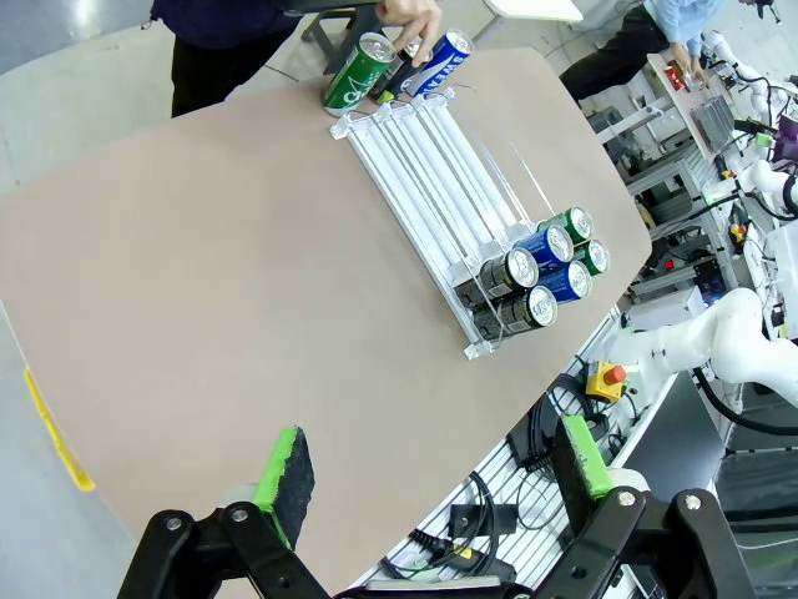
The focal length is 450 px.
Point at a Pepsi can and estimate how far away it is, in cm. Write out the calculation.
Position in the image: (550, 246)
Edge pixels: (537, 231), (555, 267)
Apparent size = √((555 - 537)² + (267 - 231)²) = 40 px
Real size ≈ 5.3 cm
Distance from the camera = focal length · real size / apparent size = 450 · 5.3 / 40 = 59.6 cm
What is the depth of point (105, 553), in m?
0.95
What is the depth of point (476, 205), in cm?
70.3
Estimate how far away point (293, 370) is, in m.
0.50
